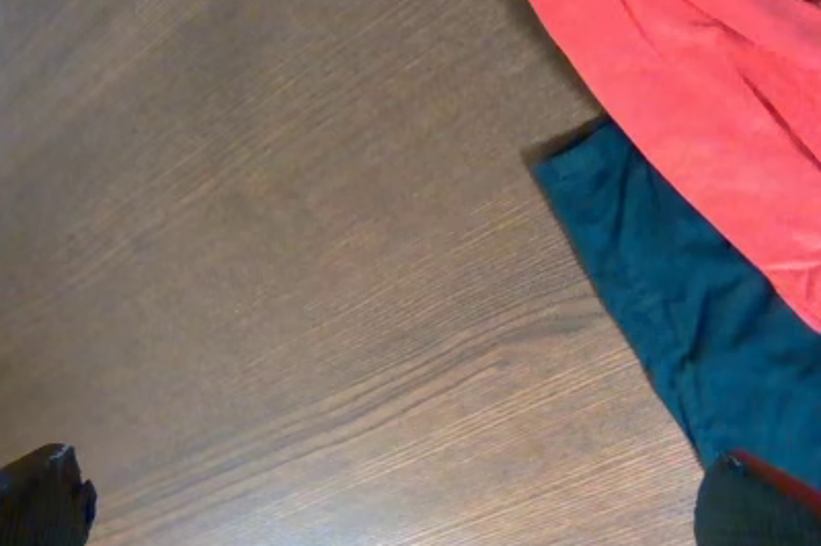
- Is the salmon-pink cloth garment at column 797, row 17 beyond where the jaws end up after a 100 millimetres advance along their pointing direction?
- Yes.
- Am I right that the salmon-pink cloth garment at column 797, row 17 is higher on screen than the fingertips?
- Yes.
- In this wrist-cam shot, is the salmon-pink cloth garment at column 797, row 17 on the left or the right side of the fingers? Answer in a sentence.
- With respect to the fingers, the salmon-pink cloth garment at column 797, row 17 is located on the right.
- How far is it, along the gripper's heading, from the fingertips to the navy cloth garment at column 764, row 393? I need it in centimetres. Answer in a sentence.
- The approach-axis offset between the TCP and the navy cloth garment at column 764, row 393 is 18.3 centimetres.
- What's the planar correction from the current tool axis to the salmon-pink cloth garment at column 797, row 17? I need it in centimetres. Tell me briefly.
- Move 16.5 centimetres right and 4.1 centimetres up.
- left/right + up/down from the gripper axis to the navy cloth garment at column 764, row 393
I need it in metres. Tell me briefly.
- Move the gripper 0.174 metres right and 0.124 metres down.
